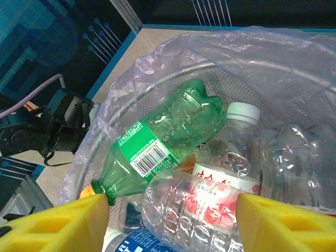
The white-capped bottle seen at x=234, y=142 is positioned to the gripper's right.
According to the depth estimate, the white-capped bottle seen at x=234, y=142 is 8 inches from the camera.
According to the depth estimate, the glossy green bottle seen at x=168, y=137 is 7 inches from the camera.
